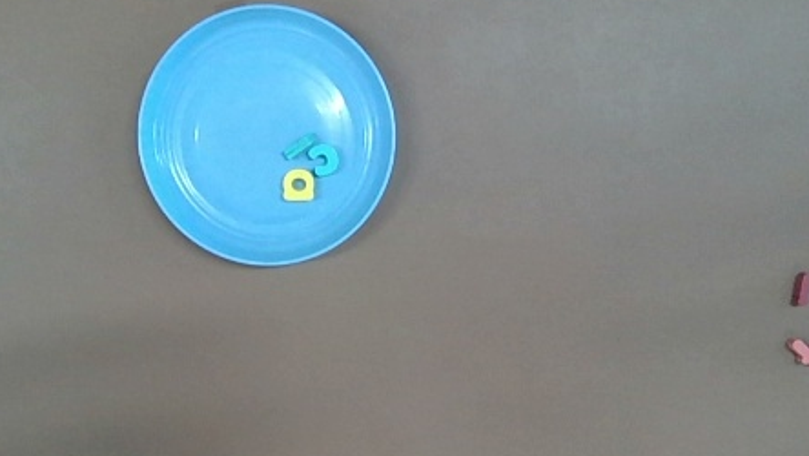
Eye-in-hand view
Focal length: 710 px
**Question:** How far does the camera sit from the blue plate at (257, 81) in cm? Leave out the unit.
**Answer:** 54.9

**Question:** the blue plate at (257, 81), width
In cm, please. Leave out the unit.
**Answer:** 19.5

